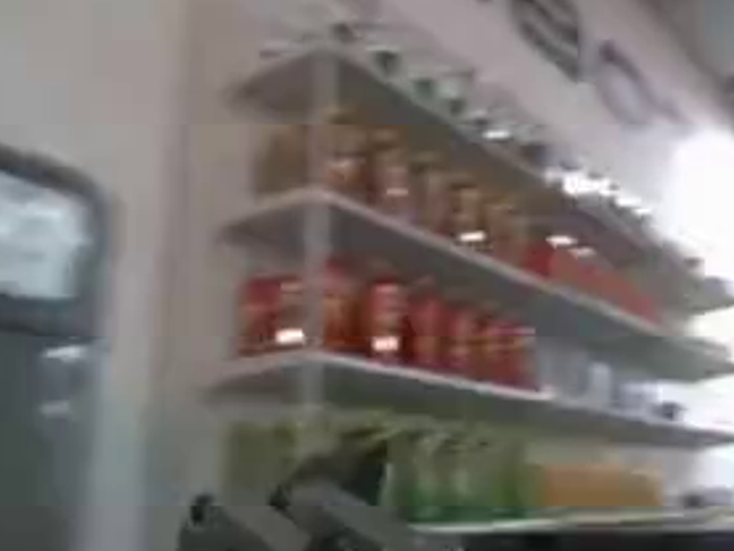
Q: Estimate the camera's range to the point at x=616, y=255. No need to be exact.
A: 3.00 m
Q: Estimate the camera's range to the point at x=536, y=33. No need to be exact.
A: 3.26 m
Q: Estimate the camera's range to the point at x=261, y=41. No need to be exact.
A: 1.95 m
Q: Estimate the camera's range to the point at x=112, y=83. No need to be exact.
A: 1.76 m
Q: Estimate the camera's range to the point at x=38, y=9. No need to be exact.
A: 1.67 m
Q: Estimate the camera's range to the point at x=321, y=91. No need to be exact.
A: 1.71 m
